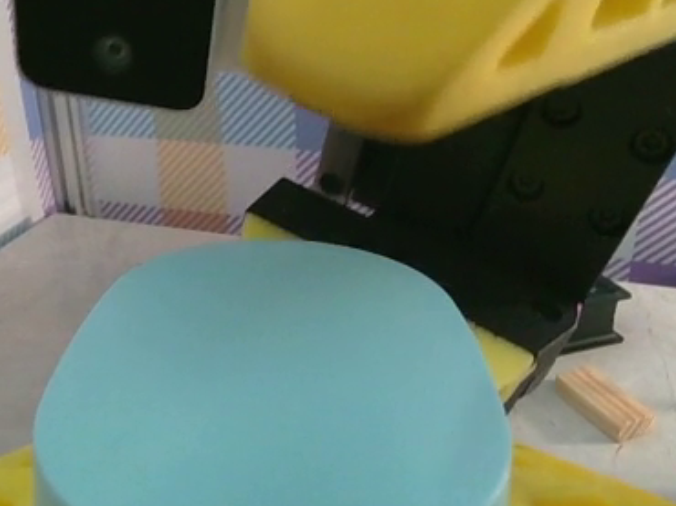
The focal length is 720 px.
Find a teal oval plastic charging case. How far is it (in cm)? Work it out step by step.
Pixel: (271, 430)
Opposite edges: (35, 438), (508, 438)
Size in pixels = 508 - 35 = 473 px
Physical size: about 3.6 cm
Depth = focal length * physical size / size in pixels = 720 * 3.6 / 473 = 5.5 cm
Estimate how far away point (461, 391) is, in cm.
5.9
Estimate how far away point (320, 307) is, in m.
0.070
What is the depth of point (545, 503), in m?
0.064
